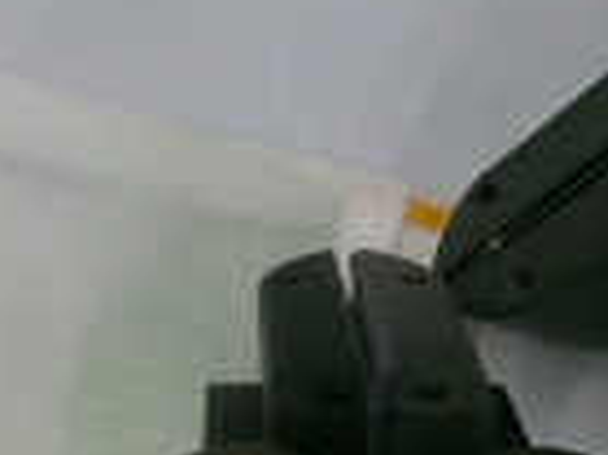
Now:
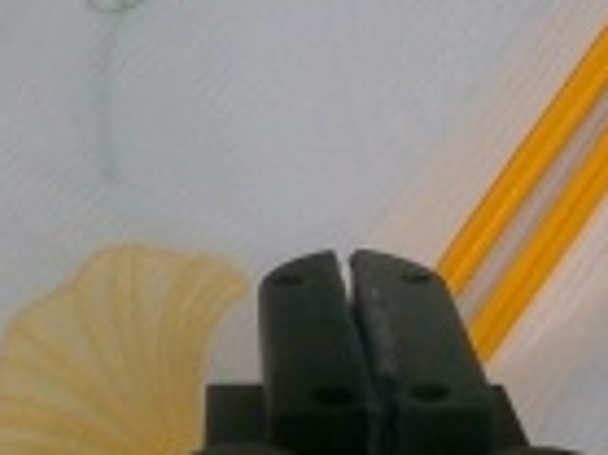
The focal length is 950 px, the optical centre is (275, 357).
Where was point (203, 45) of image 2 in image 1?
out of view
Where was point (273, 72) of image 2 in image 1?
out of view
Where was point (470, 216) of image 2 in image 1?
moved
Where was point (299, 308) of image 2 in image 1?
on the gripper
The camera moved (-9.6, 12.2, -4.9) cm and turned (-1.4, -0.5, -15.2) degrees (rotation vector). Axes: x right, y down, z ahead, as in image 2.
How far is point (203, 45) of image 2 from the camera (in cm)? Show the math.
Match in image 1: out of view, so can't triangulate
Depth by eye ≈ 13.0 cm
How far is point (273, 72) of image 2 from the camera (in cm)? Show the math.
Match in image 1: out of view, so can't triangulate
Depth by eye ≈ 12.8 cm
